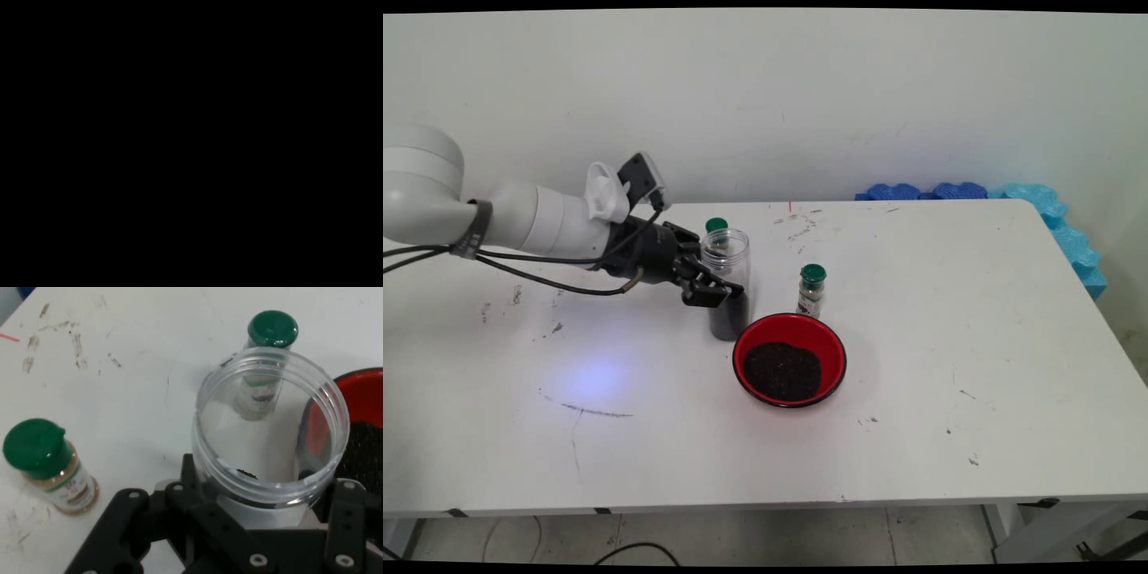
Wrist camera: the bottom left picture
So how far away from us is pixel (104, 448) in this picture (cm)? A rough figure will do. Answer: About 34 cm from the camera.
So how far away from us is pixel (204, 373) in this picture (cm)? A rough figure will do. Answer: About 38 cm from the camera.
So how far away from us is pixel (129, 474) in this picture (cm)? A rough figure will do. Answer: About 32 cm from the camera.
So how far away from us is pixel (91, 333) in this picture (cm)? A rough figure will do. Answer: About 41 cm from the camera.
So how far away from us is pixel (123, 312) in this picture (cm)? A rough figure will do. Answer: About 42 cm from the camera.
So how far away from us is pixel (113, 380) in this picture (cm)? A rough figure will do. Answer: About 38 cm from the camera.
